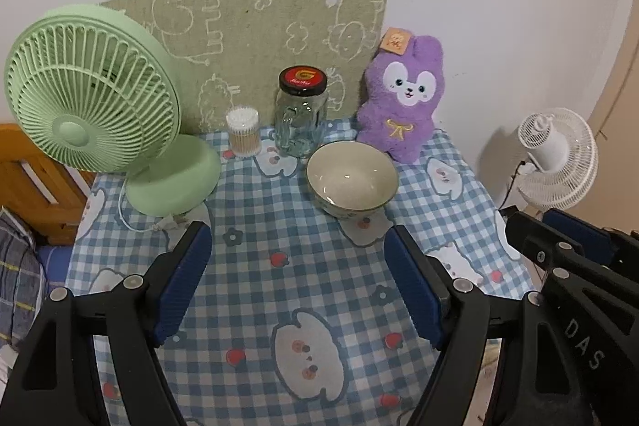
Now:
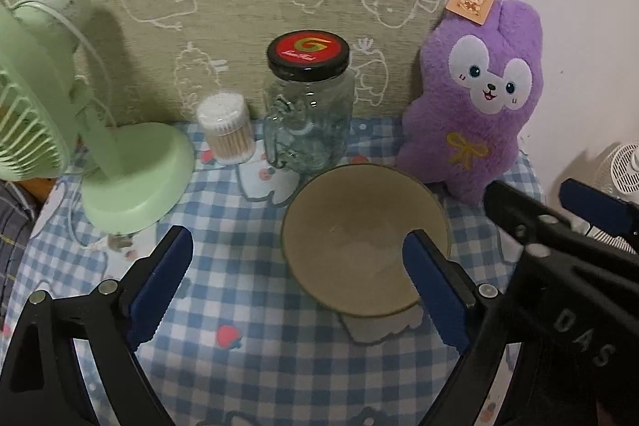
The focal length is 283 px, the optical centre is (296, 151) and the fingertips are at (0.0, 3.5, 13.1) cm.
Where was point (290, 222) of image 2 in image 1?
[310, 177]
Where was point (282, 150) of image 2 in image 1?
[288, 141]
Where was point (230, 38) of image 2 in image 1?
[243, 71]
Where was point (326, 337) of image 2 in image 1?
[339, 246]
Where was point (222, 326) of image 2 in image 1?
[273, 254]
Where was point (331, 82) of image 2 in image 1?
[318, 96]
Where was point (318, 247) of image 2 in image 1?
[325, 188]
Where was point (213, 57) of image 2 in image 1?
[230, 84]
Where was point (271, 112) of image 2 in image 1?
[284, 117]
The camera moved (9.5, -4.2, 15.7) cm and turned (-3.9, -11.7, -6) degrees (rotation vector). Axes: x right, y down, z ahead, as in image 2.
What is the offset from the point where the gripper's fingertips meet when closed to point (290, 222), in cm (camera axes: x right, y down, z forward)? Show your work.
Same point in image 1: (310, 177)
Lens distortion: small
Corrected for the turn = (310, 177) rotated by (3.9, 11.7, 6) degrees = (367, 163)
Disparity in x = 367 - 290 = 77 px
Pixels from centre = 367 - 296 = 71 px
Depth = (focal length * move right - pixels from centre * move ahead) / disparity = (283 * 9.5 - 71 * 15.7) / 77 = (2688.5 - 1114.7) / 77 = 1573.8 / 77 = 20.4 cm
Right of the camera: about -0.4 cm
Down from the camera: about 5.3 cm
From the fingertips = (right, down, depth) - fingertips = (-0.4, 5.3, 20.4) - (0.0, 3.5, 13.1) = (-0.4, 1.8, 7.3) cm
Between the fingers? no
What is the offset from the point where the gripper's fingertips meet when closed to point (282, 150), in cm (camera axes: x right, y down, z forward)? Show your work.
Same point in image 1: (288, 141)
Lens distortion: small
Corrected for the turn = (288, 141) rotated by (3.9, 11.7, 6) degrees = (348, 124)
Disparity in x = 348 - 282 = 66 px
Pixels from centre = 348 - 296 = 52 px
Depth = (focal length * move right - pixels from centre * move ahead) / disparity = (283 * 9.5 - 52 * 15.7) / 66 = (2688.5 - 816.4) / 66 = 1872.1 / 66 = 28.4 cm
Right of the camera = (x - centre x) * depth / focal length = (282 - 296) * 28.4 / 283 = -1.4 cm
Down from the camera = (y - centre y) * depth / focal length = (150 - 151) * 28.4 / 283 = -0.1 cm
From the fingertips = (right, down, depth) - fingertips = (-1.4, -0.1, 28.4) - (0.0, 3.5, 13.1) = (-1.4, -3.6, 15.3) cm
Between the fingers? no
